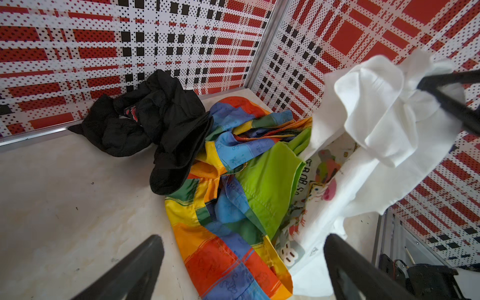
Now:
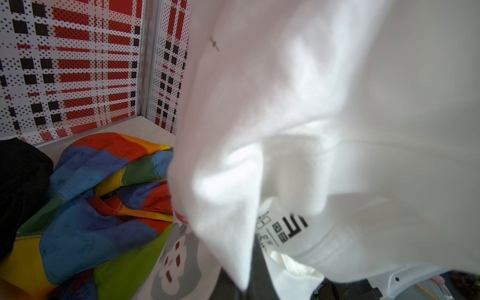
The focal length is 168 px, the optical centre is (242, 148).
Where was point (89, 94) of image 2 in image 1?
[224, 65]
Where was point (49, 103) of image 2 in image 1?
[204, 69]
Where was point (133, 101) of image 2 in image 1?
[245, 75]
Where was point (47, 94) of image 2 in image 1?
[205, 62]
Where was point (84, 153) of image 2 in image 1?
[227, 107]
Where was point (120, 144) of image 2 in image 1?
[249, 106]
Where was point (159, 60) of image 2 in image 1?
[276, 42]
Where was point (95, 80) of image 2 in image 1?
[230, 55]
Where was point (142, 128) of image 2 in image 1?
[248, 98]
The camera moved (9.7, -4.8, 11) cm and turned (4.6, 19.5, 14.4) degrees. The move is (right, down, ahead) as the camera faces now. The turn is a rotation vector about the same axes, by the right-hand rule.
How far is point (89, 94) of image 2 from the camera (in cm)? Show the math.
Match in image 1: (224, 65)
Lens distortion: small, but non-square pixels can throw off triangulation
Depth by eye ~ 49.4 cm
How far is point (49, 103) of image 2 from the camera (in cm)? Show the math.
Match in image 1: (204, 69)
Lens distortion: small
Without the rotation = (204, 69) rotated by (-4.6, -19.5, -14.4) degrees = (118, 94)
Disparity in x = 118 - 49 = 69 px
Pixels from centre = 118 - 242 = -124 px
Depth = (focal length * move right - pixels from centre * move ahead) / disparity = (168 * 9.7 - (-124) * 11) / 69 = (1629.6 - (-1364)) / 69 = 2993.6 / 69 = 43.4 cm
